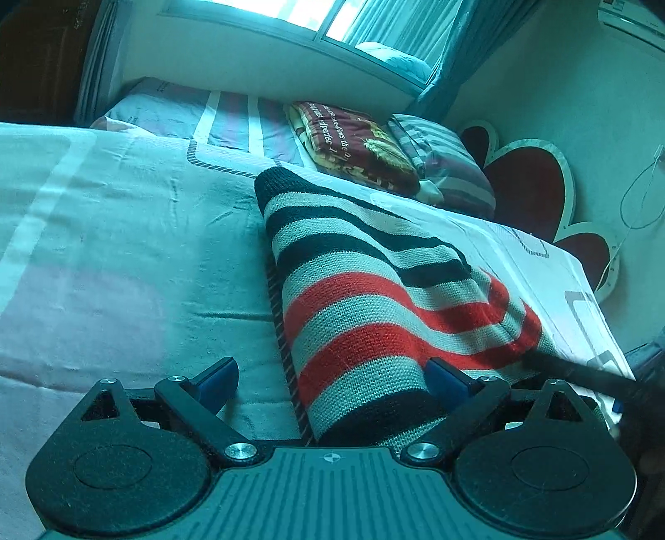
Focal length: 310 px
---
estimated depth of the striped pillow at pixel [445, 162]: 129 cm
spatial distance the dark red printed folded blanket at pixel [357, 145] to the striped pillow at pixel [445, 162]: 46 cm
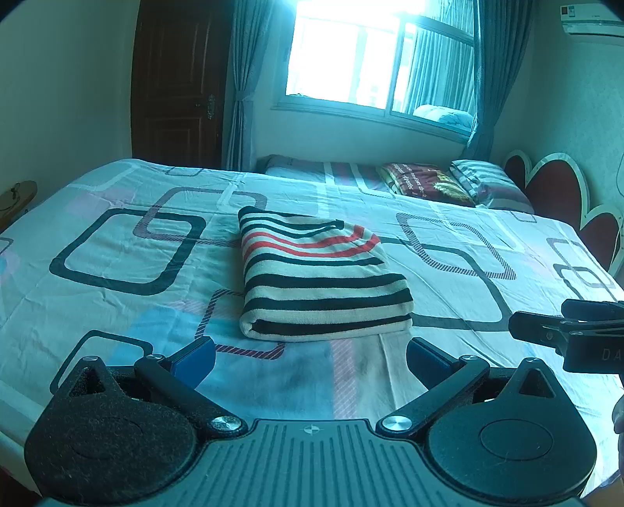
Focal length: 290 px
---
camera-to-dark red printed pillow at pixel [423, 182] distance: 164 cm
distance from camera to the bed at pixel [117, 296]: 33 cm
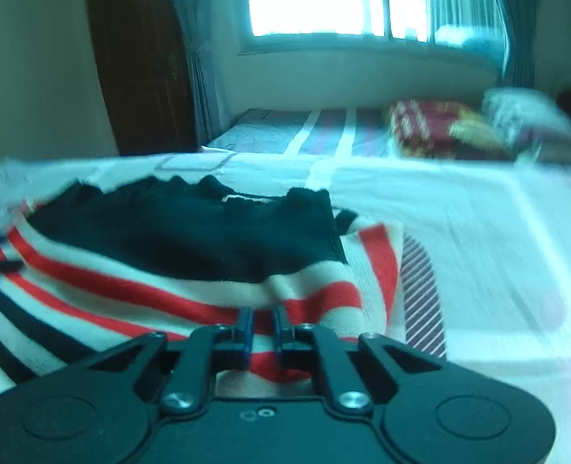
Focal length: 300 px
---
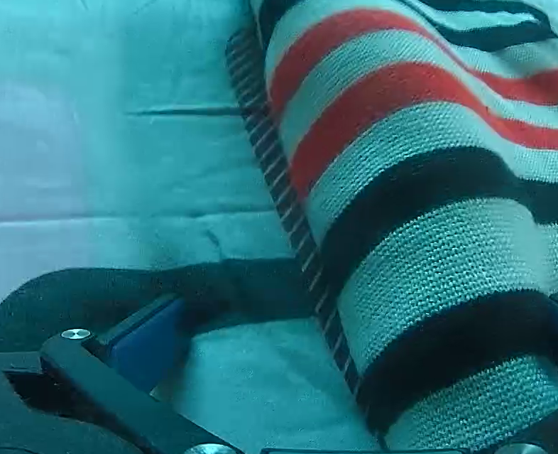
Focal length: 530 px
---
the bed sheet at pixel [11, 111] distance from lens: 18 cm
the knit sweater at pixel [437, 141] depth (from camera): 15 cm
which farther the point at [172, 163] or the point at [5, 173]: the point at [172, 163]
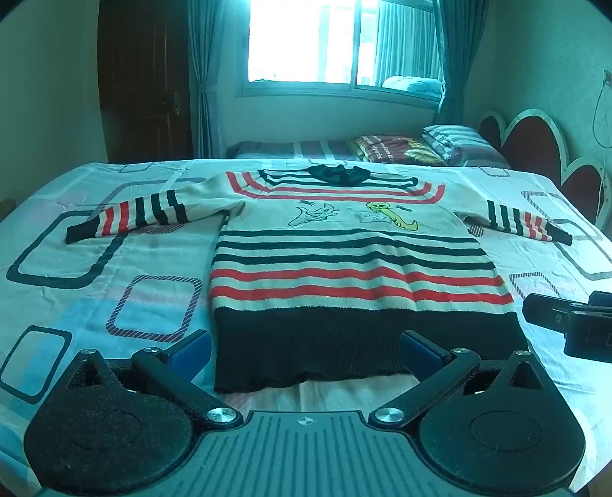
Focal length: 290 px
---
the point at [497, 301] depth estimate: 34 cm
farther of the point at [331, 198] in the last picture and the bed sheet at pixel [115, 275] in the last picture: the point at [331, 198] in the last picture
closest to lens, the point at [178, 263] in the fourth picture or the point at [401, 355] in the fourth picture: the point at [401, 355] in the fourth picture
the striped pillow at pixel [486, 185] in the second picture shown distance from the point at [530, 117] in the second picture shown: 104 cm
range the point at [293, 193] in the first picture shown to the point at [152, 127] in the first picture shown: 97 cm
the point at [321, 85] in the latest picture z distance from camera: 186 cm
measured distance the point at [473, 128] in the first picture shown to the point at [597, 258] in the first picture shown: 120 cm
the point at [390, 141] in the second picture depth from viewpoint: 209 cm
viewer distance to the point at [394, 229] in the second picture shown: 63 cm
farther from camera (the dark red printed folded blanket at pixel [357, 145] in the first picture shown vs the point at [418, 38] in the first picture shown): the point at [418, 38] in the first picture shown
